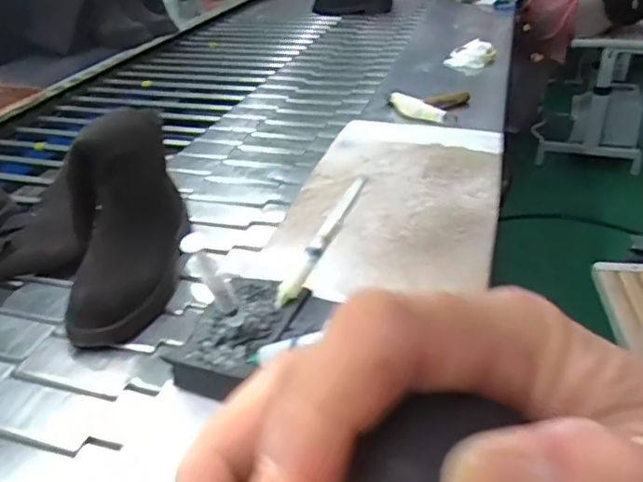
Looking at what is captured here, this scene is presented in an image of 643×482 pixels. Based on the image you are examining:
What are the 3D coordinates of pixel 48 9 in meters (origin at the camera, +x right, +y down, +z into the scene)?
(-0.727, -0.618, 1.576)

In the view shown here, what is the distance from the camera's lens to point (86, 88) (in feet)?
4.630

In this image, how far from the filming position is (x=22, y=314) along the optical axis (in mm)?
668

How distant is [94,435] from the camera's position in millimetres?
525

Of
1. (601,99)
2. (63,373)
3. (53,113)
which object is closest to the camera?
(63,373)

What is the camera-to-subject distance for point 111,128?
658 mm

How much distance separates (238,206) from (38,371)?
1.232 feet

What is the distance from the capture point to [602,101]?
7.298 feet

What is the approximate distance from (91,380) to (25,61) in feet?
4.407

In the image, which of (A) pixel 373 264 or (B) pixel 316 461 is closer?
(B) pixel 316 461

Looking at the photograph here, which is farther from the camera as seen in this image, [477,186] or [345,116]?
[345,116]

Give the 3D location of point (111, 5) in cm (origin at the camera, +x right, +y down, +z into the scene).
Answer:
(-54.9, -61.7, 154.2)

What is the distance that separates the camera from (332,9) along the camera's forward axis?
2.091m

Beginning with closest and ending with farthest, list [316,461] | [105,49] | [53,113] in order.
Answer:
1. [316,461]
2. [53,113]
3. [105,49]

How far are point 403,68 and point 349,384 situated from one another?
1.160 metres

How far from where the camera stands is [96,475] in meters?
0.487

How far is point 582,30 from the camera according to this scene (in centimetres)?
218.3

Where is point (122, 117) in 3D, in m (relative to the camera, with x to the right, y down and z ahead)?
(-0.227, -0.141, 0.673)

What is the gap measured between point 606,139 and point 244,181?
184.6 cm

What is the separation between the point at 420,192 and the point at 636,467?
0.675m

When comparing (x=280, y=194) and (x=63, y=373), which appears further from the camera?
(x=280, y=194)

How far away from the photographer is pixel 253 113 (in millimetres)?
1230

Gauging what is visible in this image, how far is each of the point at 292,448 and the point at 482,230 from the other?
61.5 centimetres
